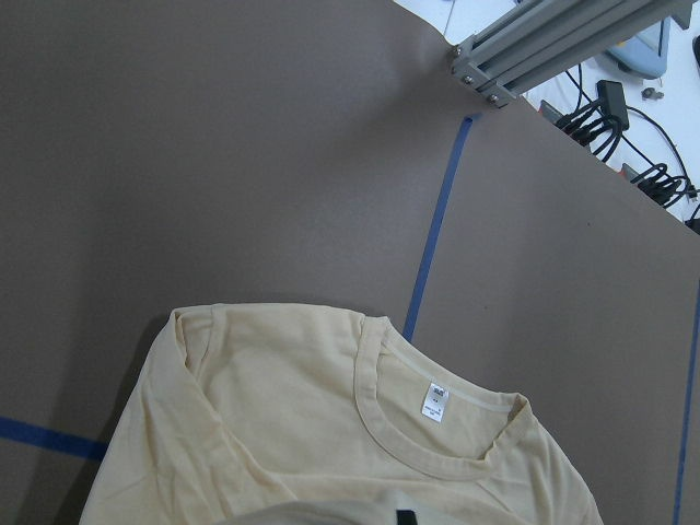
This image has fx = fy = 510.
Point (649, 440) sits 54.4 cm from the camera.
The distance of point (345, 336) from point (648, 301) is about 39.3 cm.
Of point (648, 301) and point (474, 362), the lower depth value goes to point (474, 362).
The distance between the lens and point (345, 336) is 37.5 cm.
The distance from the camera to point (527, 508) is 43.8 cm.
